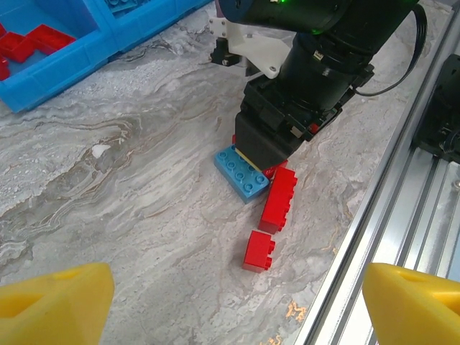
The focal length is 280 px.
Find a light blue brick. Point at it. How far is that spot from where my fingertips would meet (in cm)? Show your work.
Where the fingertips would meet: at (237, 279), depth ≈ 9.3 cm
Light blue brick: at (242, 172), depth ≈ 30.6 cm
Ahead = object depth - fingertip depth = 30.6 - 9.3 = 21.3 cm
Right of the fingertips ≈ 0.8 cm
Down from the fingertips ≈ -3.5 cm
Total distance = √(ahead² + right² + down²) = √(21.3² + 0.8² + (-3.5)²) = 21.6 cm
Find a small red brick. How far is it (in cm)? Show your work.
Position in the image: (259, 250)
Edge pixels: (247, 249), (270, 254)
Apparent size = √((270 - 247)² + (254 - 249)²) = 24 px
Real size ≈ 2.2 cm
Depth = focal length · real size / apparent size = 280 · 2.2 / 24 = 25.7 cm
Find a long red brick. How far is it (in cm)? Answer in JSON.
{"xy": [279, 200], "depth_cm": 28.4}
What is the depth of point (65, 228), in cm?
29.2
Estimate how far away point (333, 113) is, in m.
0.253
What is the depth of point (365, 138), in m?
0.363
